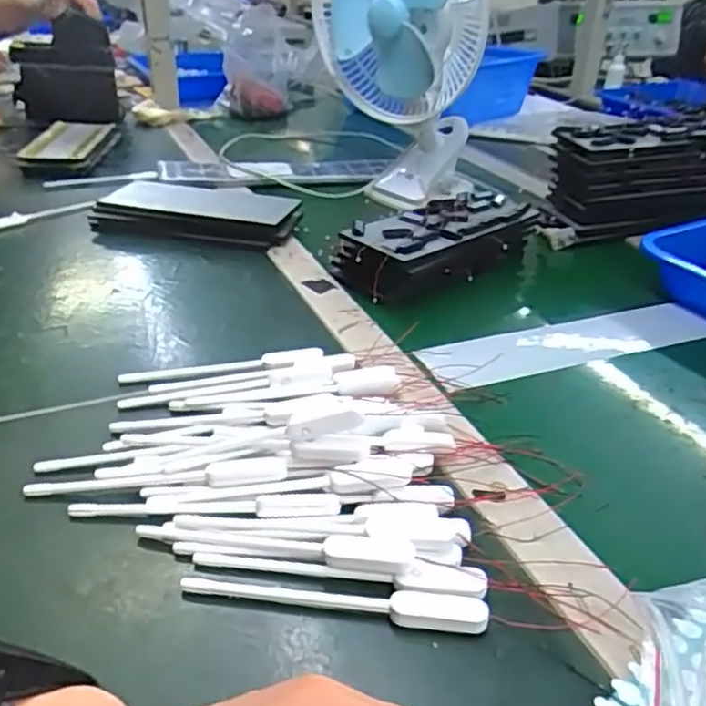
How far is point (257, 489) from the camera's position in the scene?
0.38 metres

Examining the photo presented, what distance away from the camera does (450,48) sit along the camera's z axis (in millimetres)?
745

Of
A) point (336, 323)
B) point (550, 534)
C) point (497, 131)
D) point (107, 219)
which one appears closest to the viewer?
point (550, 534)

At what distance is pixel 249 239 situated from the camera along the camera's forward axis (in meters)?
0.69

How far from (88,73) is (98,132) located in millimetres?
167

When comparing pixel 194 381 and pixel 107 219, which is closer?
pixel 194 381

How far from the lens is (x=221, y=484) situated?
0.38 m

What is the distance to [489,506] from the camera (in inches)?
15.23

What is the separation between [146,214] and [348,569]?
1.641 ft

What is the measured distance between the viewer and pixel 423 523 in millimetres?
347

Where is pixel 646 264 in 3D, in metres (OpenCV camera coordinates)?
(0.302, -0.091, 0.700)

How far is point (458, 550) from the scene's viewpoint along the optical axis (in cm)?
34.6

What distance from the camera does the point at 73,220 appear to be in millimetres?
733

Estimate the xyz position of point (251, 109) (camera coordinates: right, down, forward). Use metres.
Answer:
(-0.174, -0.418, 1.182)

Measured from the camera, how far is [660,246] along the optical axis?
628 mm

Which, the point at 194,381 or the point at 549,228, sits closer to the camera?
the point at 194,381

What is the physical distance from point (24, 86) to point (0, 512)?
90.1cm

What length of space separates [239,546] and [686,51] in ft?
6.47

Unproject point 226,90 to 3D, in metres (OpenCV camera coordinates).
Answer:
(-0.219, -0.454, 1.192)

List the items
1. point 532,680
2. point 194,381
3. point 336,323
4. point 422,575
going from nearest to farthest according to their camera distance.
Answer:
point 532,680 < point 422,575 < point 194,381 < point 336,323

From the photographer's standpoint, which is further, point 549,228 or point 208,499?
point 549,228

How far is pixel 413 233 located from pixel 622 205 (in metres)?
0.27

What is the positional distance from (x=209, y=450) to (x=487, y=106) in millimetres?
943
